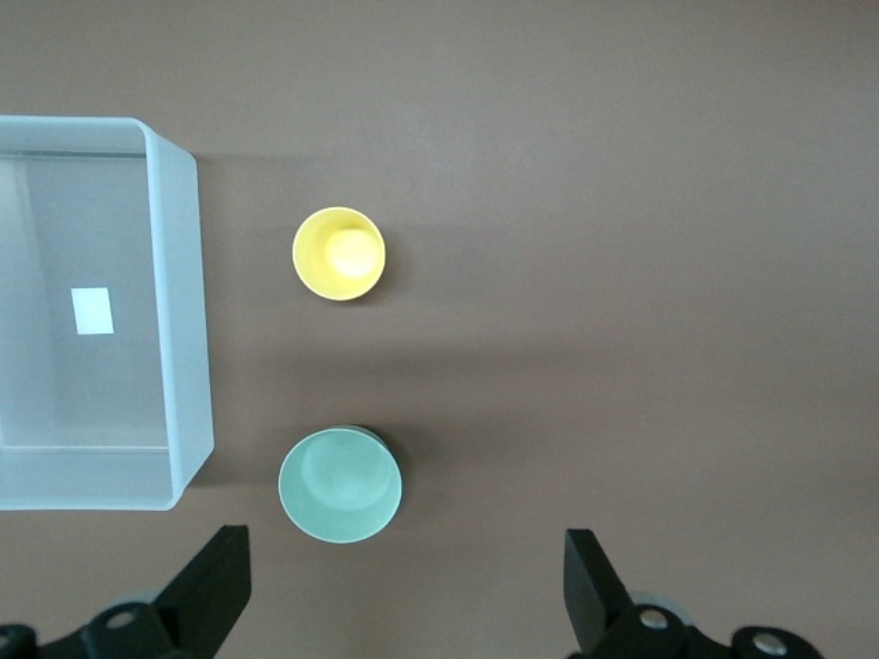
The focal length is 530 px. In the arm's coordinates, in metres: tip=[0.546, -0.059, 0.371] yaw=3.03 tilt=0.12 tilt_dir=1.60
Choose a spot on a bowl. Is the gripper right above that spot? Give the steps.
Bowl: pixel (339, 483)
Spot straight below the gripper: (427, 320)
Offset right in the picture ≈ -0.098 m
Offset up in the picture ≈ -0.175 m
Picture right, in the arm's axes = (cos(yaw), sin(yaw)) = (cos(3.03), sin(3.03)) = (-0.994, 0.111)
Picture up, in the arm's axes = (-sin(yaw), cos(yaw)) = (-0.111, -0.994)
Move = offset right × picture right + offset up × picture up = -0.098 × (-0.994, 0.111) + (-0.175) × (-0.111, -0.994) = (0.117, 0.163) m
Goal = tip + move = (0.546, -0.059) + (0.117, 0.163) = (0.663, 0.104) m
Distance to move = √(0.117² + 0.163²) = 0.201 m
Lined up (within 0.02 m)? 0.201 ≥ 0.02, so no
